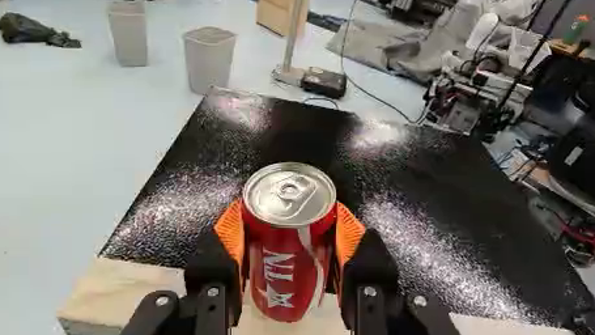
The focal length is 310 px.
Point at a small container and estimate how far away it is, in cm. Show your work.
Position in the image: (128, 26)
Opposite edges: (126, 1), (129, 65)
Size in the image = sqrt((129 - 126)^2 + (65 - 1)^2) = 64 px
True size: about 42.8 cm
Distance from the camera = focal length * true size / size in the image = 310 * 42.8 / 64 = 207.3 cm
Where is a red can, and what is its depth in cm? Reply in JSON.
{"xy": [288, 196], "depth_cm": 19.5}
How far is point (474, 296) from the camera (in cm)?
28.4
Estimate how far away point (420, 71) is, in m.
2.83
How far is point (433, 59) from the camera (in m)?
2.80
